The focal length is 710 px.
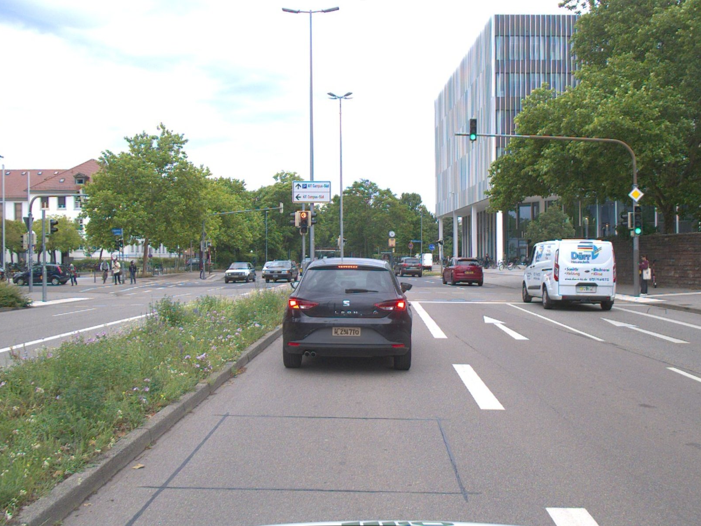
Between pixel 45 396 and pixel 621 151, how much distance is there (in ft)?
93.5

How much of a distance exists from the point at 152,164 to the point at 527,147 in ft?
122

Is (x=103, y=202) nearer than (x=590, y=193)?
No

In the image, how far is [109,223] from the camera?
5918cm

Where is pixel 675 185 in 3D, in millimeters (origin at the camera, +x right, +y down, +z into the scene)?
(17804, -4038, 38478)

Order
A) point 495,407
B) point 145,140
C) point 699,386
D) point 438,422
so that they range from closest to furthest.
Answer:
point 438,422 < point 495,407 < point 699,386 < point 145,140

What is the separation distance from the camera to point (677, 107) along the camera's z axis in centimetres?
2946

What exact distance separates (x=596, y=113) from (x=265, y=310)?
19.4 meters

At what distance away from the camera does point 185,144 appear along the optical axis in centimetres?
6397

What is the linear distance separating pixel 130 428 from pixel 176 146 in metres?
60.0

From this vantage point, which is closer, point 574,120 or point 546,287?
point 546,287

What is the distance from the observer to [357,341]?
8.58 metres

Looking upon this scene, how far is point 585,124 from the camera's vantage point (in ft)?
98.6

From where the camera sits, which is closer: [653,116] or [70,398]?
[70,398]

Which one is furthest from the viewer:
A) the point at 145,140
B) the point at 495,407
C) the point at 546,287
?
the point at 145,140

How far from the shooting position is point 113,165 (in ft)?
201

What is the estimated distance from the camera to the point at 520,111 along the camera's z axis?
33.4m

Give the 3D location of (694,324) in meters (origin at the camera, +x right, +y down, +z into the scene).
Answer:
(7.92, 1.35, 16.17)

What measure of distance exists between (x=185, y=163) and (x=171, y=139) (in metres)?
3.99

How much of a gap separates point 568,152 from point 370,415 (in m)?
27.1

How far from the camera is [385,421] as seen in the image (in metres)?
6.69

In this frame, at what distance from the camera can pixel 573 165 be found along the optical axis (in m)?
32.7

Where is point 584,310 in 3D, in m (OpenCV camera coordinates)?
(6.60, 1.28, 19.89)
